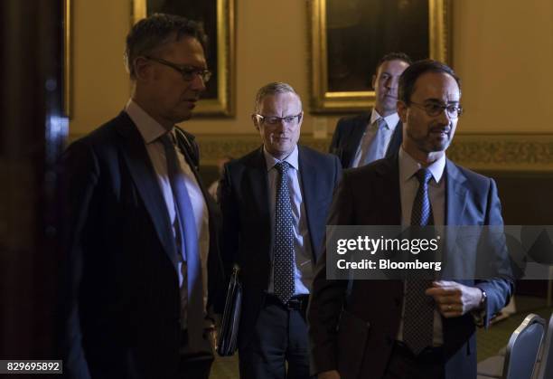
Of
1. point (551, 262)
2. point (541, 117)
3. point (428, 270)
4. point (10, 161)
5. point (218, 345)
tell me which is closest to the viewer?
point (10, 161)

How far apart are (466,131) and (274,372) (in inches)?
215

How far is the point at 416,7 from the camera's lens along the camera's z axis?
812 centimetres

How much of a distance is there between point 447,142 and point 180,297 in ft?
3.33

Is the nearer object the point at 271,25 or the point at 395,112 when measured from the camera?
the point at 395,112

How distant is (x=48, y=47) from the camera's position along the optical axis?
1.40 feet

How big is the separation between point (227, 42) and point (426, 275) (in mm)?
7503

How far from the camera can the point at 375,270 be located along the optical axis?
2.26m

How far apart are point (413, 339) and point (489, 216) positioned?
472 millimetres

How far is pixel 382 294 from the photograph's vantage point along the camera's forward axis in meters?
2.21

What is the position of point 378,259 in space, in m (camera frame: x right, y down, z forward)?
(0.32, 0.22, 2.28)

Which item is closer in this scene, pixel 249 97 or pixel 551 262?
pixel 551 262

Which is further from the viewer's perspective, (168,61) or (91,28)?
(91,28)

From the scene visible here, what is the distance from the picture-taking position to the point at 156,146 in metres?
1.99

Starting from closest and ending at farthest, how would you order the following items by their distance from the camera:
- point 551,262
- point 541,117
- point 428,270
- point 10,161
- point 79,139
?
point 10,161 → point 79,139 → point 428,270 → point 551,262 → point 541,117

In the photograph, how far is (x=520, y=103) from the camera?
300 inches

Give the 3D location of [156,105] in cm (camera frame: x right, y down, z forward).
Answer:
(-33, -23, 196)

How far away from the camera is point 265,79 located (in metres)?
9.20

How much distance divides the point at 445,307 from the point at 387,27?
6.73m

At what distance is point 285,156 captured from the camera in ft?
10.6

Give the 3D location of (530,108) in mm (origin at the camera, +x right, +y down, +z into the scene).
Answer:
(2672, -854, 7566)

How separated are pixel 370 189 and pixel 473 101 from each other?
234 inches

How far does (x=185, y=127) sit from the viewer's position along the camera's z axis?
9688 millimetres
